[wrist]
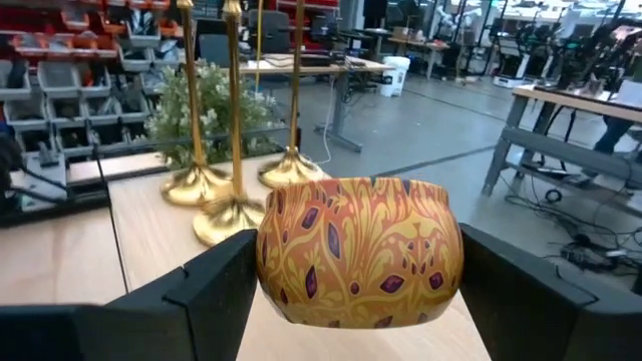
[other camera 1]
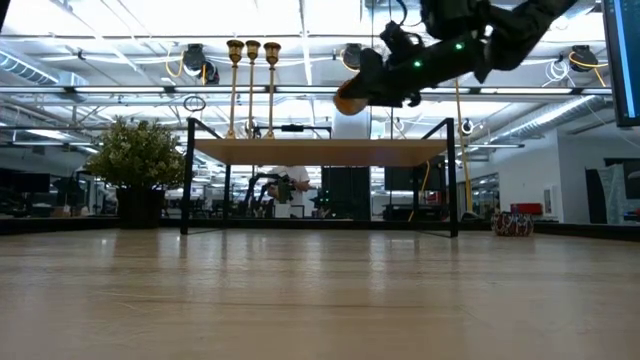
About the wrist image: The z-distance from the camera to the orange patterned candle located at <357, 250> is 7.3 cm.
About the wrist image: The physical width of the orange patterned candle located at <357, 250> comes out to 3.5 cm.
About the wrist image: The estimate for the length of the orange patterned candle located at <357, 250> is 5.5 cm.
